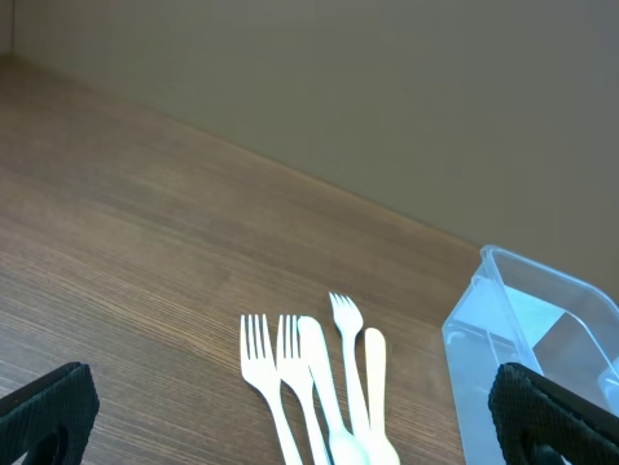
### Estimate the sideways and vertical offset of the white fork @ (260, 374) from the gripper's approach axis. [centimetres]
You'd move 2.6 centimetres left and 15.3 centimetres down.

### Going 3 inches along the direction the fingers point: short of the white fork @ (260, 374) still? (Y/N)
Y.

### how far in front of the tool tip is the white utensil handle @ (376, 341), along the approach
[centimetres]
Still 21.9 centimetres.

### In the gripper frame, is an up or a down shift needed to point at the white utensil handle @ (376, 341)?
You'd move down.

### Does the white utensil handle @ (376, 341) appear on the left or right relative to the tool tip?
Right.

